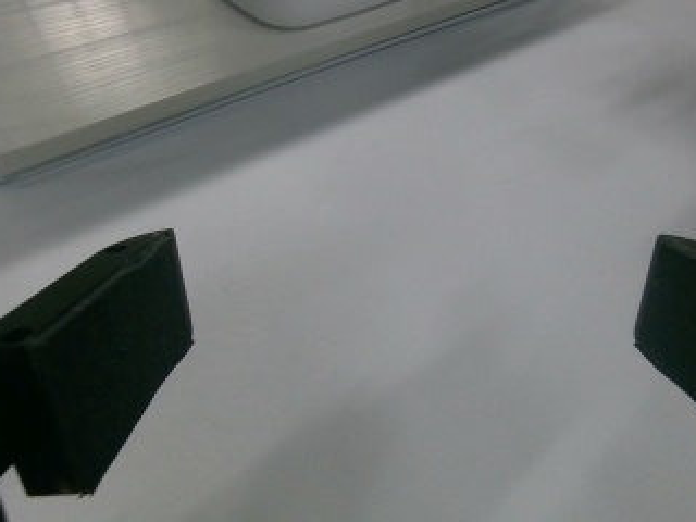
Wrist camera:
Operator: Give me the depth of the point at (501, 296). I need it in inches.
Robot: roughly 6.9 inches
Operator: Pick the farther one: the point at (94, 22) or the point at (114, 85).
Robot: the point at (94, 22)
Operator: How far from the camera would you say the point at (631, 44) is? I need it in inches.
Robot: roughly 11.8 inches
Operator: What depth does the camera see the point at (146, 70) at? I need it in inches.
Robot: roughly 9.2 inches
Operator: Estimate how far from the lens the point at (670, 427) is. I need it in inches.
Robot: roughly 5.7 inches
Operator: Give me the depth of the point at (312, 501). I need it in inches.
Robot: roughly 5.2 inches
